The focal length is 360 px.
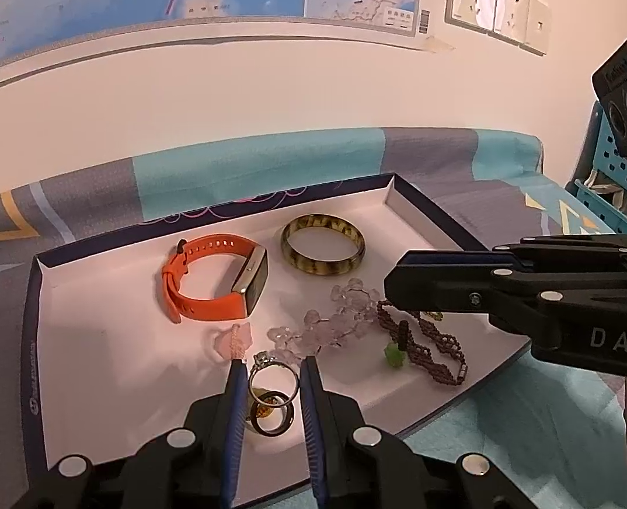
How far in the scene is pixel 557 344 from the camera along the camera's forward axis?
0.09 m

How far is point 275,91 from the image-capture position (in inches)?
12.00

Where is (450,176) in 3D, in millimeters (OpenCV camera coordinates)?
(181, -103, 442)

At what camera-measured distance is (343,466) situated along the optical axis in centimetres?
7.2

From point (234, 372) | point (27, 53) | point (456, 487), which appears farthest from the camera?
point (27, 53)

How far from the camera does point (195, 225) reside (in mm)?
243

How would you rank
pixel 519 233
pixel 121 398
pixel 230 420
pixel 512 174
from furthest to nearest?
1. pixel 512 174
2. pixel 519 233
3. pixel 121 398
4. pixel 230 420

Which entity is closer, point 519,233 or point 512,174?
point 519,233

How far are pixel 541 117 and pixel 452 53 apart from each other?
0.934 ft

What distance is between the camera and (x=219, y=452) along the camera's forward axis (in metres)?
0.07

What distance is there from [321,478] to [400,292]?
8.4 centimetres

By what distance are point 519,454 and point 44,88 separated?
410mm

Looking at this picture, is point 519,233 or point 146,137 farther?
point 519,233

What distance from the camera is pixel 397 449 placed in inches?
2.89

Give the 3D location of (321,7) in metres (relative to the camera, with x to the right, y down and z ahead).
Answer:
(0.014, -0.226, 0.273)

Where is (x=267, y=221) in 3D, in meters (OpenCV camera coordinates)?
(-0.035, -0.025, 0.269)

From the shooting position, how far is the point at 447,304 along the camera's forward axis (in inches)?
5.03

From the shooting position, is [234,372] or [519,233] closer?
[234,372]

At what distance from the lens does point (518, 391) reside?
0.619 ft

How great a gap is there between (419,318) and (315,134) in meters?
0.21

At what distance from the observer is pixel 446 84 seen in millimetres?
388

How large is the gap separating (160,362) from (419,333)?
0.15 meters

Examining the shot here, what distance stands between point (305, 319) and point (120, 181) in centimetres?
19.0
